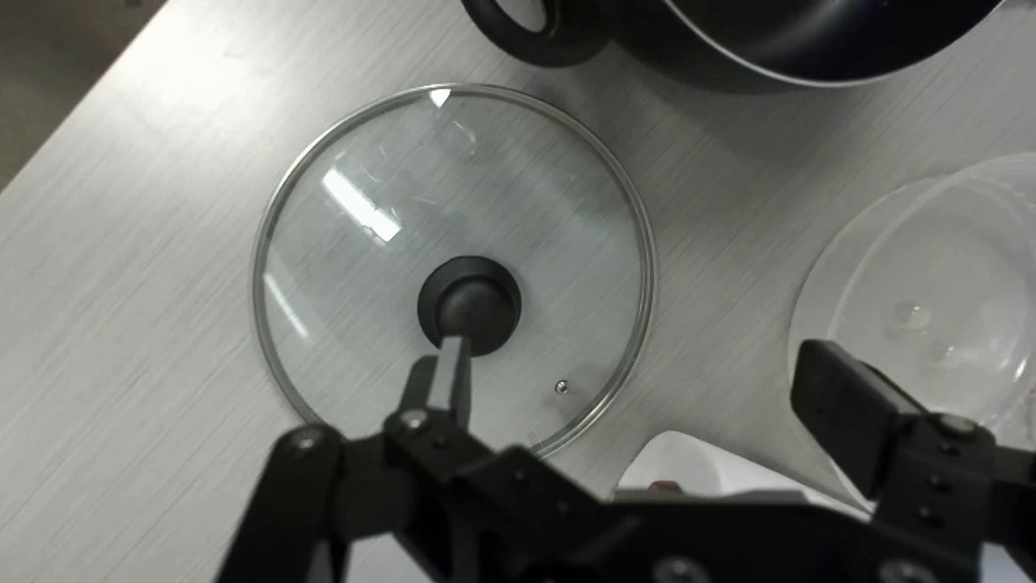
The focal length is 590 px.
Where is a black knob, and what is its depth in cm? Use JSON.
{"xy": [469, 298], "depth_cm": 34.3}
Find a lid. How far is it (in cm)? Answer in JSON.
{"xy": [455, 221], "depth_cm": 35.8}
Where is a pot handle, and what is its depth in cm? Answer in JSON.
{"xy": [562, 45], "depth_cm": 24.1}
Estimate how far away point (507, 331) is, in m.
0.359
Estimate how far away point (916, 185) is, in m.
0.406
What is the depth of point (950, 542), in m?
0.081
